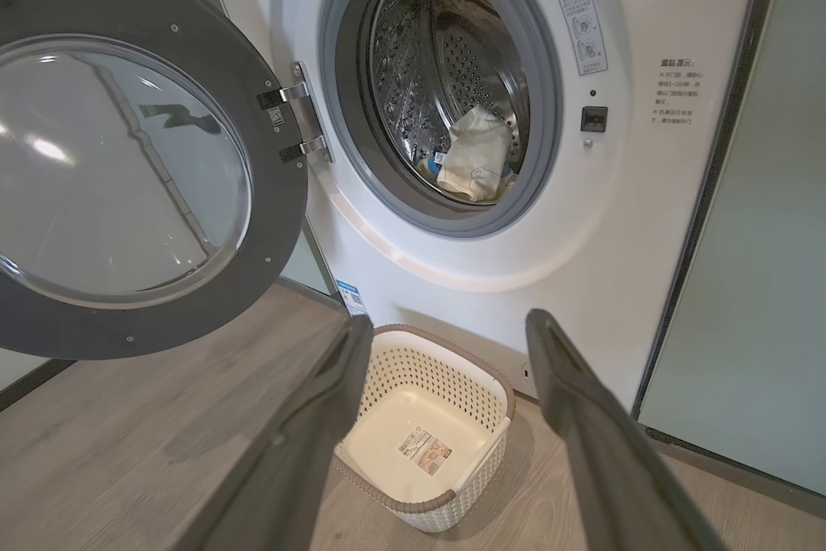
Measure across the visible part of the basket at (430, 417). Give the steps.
Real size ≈ 24.1 cm
Edges: (398, 516), (454, 345)
Size in the image = √((454 - 398)² + (516 - 345)²) = 180 px
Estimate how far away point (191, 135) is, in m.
0.436
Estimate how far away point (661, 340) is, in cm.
40.3
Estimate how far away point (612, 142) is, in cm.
32.6
